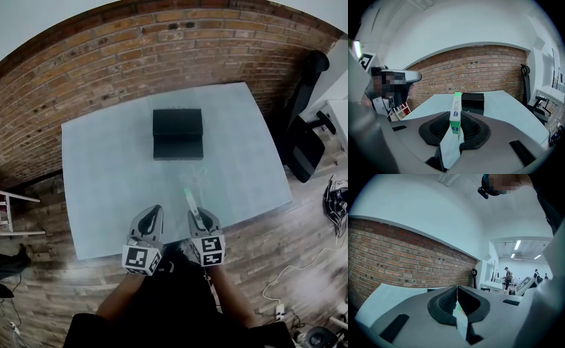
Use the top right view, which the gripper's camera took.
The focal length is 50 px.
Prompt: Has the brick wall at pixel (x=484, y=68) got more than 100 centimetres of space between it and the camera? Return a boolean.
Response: false

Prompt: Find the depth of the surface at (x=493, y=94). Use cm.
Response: Depth: 59.7 centimetres.

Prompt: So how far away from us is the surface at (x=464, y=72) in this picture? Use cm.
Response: Around 71.8 centimetres.

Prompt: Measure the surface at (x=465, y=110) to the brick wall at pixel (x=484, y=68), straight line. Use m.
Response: Just about 0.608 metres.

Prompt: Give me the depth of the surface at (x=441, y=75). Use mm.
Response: Maybe 810 millimetres.

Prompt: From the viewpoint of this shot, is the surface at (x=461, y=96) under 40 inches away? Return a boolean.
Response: true

